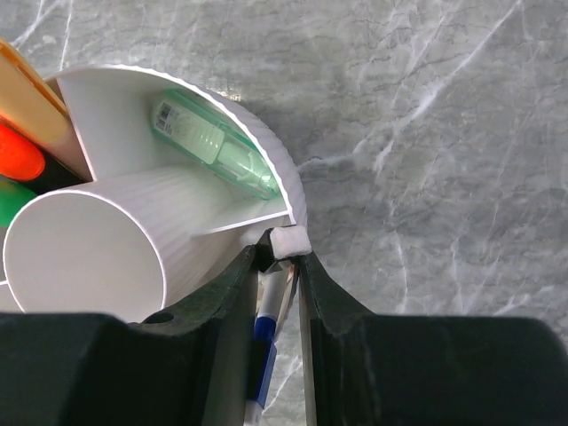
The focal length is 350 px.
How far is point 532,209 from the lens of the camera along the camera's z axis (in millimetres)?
214

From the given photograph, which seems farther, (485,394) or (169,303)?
(169,303)

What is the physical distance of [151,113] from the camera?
0.563 ft

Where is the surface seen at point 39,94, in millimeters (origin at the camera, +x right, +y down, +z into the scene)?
(-89, -41, 123)

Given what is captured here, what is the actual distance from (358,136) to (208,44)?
108mm

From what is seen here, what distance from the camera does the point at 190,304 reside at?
83 millimetres

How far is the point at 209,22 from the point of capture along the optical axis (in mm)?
211

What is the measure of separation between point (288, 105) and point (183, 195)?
0.327ft

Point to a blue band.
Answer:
[264, 328]

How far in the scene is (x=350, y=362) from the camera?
1.85 inches

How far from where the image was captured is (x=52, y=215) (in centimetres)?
12.5

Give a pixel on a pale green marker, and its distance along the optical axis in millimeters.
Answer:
[214,143], 170 millimeters

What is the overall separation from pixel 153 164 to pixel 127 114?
2.7cm

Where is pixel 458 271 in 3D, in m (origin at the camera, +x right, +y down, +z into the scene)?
(0.110, 0.039, 0.228)

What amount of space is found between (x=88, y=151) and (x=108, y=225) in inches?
1.23

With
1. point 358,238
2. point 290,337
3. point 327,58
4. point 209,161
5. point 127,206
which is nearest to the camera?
point 127,206

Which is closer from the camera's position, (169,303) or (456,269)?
(169,303)

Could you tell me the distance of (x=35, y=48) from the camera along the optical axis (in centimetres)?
22.6

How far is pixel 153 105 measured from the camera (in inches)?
6.71
